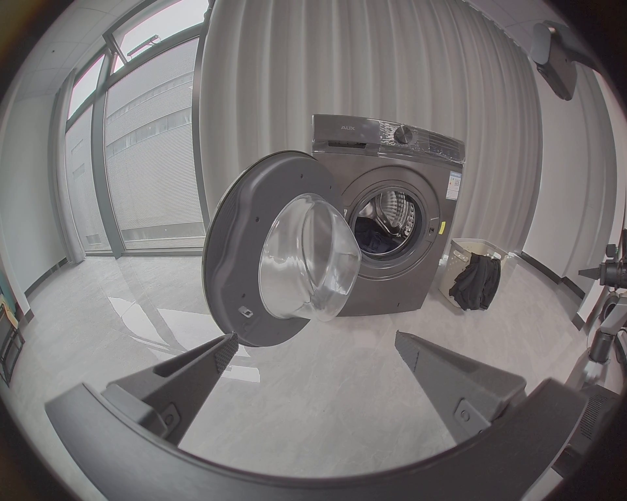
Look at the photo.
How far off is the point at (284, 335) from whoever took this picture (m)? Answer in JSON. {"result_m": 0.376}
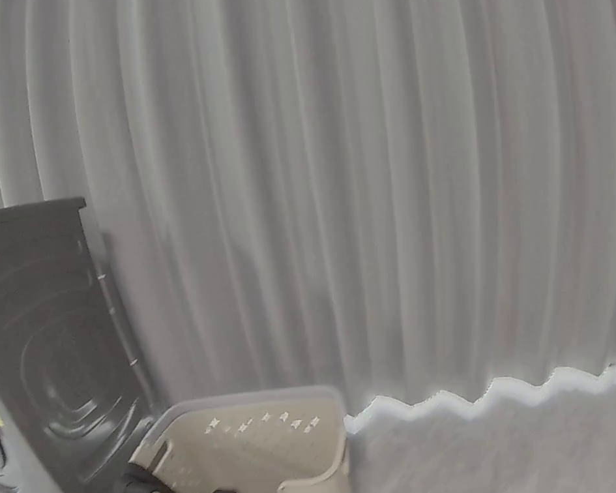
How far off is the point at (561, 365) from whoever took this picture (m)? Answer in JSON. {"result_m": 0.904}
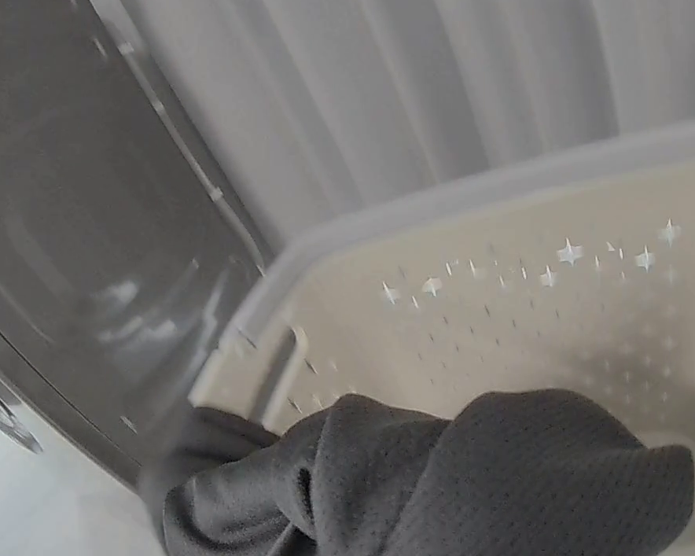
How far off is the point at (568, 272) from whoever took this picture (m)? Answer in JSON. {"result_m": 0.309}
